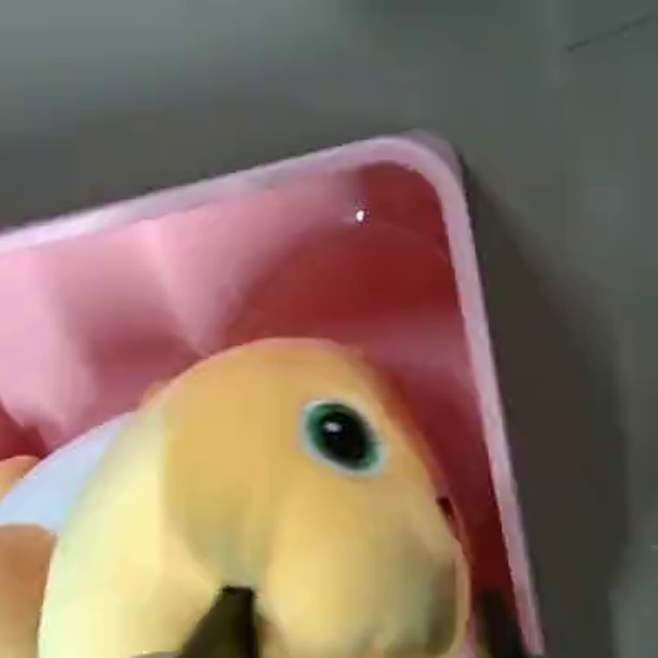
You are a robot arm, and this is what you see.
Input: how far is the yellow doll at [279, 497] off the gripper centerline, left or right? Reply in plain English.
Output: Roughly 1.6 cm to the left for the yellow doll at [279, 497].
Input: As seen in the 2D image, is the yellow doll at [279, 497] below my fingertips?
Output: No.
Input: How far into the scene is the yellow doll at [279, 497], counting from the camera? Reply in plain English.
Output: Its depth is about 13.2 cm.
